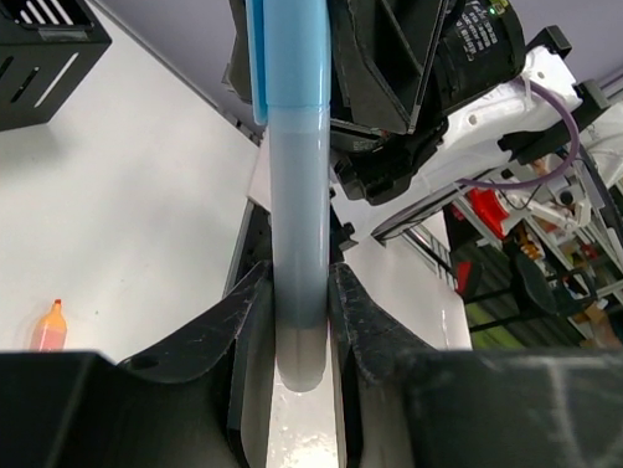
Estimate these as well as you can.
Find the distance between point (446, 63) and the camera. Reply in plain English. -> Point (446, 63) has a depth from the camera of 10.1 in.
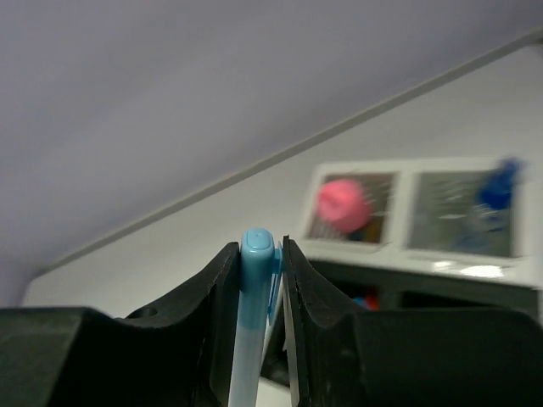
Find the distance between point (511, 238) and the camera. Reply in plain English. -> Point (511, 238) has a depth from the camera of 9.4 in.
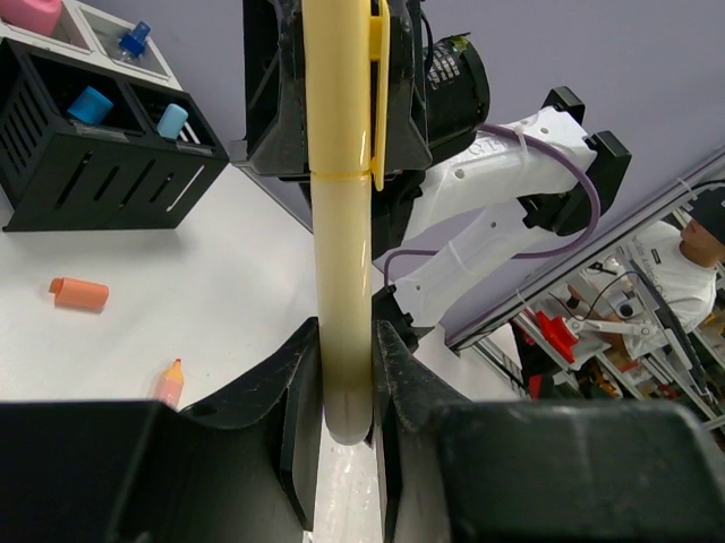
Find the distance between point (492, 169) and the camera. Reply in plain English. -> Point (492, 169) has a depth from the camera of 13.8 in.
